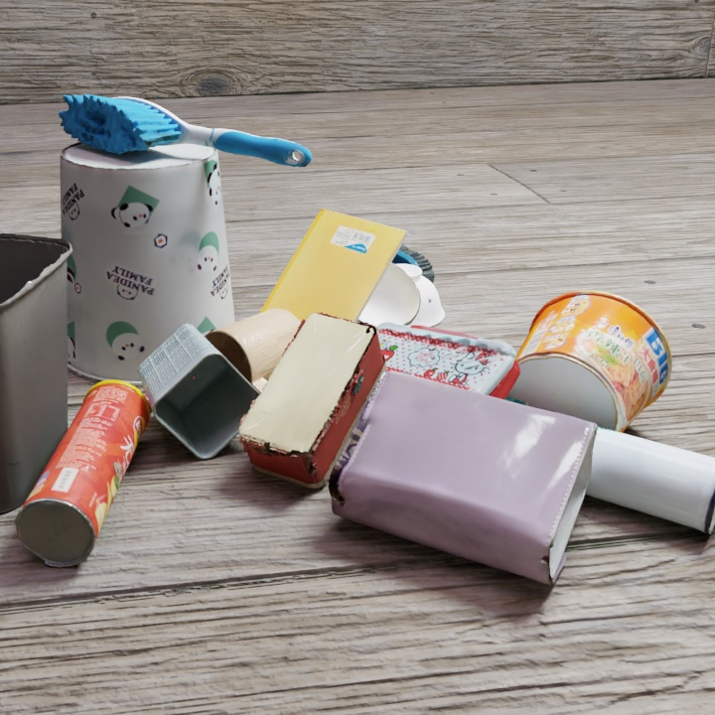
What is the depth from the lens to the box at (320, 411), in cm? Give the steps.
Edge pixels: (350, 320), (271, 476)
True size across the view ≈ 17.1 cm
Size in the image = √((350 − 271)² + (476 − 320)²) = 175 px
Focal length ≈ 910 px
Distance from the camera = focal length × true size / size in the image = 910 × 17.1 / 175 = 88.9 cm
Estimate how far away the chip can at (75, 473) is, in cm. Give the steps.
Edge pixels: (136, 386), (37, 558)
True size across the view ≈ 18.4 cm
Size in the image = √((136 − 37)² + (558 − 386)²) = 198 px
Distance from the camera = focal length × true size / size in the image = 910 × 18.4 / 198 = 84.6 cm
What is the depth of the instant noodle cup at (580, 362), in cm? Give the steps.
Edge pixels: (526, 336), (668, 380)
True size across the view ≈ 15.1 cm
Size in the image = √((668 − 526)² + (380 − 336)²) = 149 px
Distance from the camera = focal length × true size / size in the image = 910 × 15.1 / 149 = 92.2 cm
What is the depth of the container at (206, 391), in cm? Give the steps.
Edge pixels: (152, 352), (236, 436)
True size across the view ≈ 12.3 cm
Size in the image = √((236 − 152)² + (436 − 352)²) = 119 px
Distance from the camera = focal length × true size / size in the image = 910 × 12.3 / 119 = 94.1 cm
